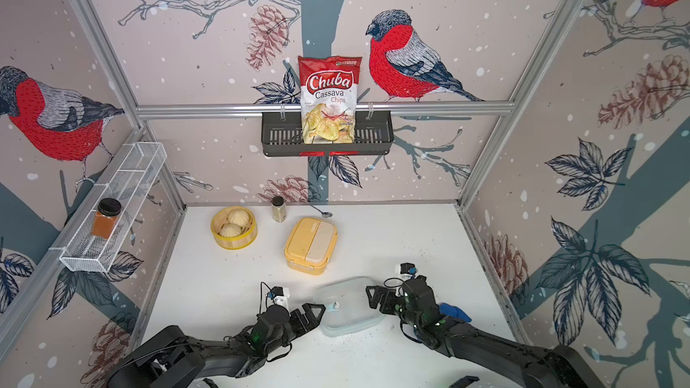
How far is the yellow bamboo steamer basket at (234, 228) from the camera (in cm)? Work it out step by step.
Physical span ≈ 17.2 cm
Endpoints: (234, 206), (234, 250)
Span in pixels = 250 − 206 = 44 px
Focal length ≈ 300 px
Distance from the camera = focal length × physical span ÷ span in pixels = 300 × 17.2 ÷ 44 = 117.3 cm
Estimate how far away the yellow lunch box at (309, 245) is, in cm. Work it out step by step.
Physical span ≈ 16.4 cm
Endpoints: (286, 237), (332, 253)
Span in pixels = √((332 − 286)² + (253 − 237)²) = 49 px
Distance from the camera = focal length × physical span ÷ span in pixels = 300 × 16.4 ÷ 49 = 100.4 cm
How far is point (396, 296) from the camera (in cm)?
79.8
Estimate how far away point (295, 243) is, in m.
1.007
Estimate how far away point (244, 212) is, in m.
1.134
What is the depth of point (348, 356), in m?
0.852
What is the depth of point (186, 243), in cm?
111.0
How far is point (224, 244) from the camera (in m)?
1.078
